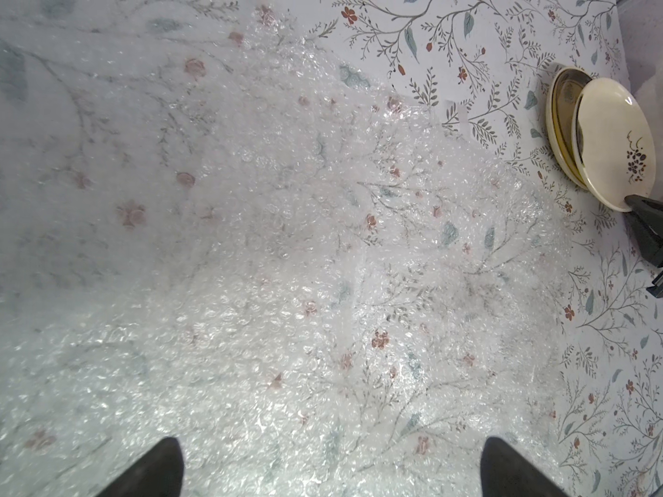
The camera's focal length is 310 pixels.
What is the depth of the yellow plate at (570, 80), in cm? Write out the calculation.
Actual size ≈ 13.2 cm
Opposite edges: (564, 172), (570, 66)
Size in the image = √((570 - 564)² + (172 - 66)²) = 106 px
Depth = focal length · actual size / size in the image = 310 · 13.2 / 106 = 38.6 cm
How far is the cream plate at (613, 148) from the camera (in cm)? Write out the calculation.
Actual size ≈ 16.1 cm
Opposite edges: (601, 78), (624, 211)
Size in the image = √((624 - 601)² + (211 - 78)²) = 135 px
Depth = focal length · actual size / size in the image = 310 · 16.1 / 135 = 37.0 cm
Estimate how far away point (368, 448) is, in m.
0.243
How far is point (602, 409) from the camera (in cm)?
38.8
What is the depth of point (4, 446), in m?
0.155
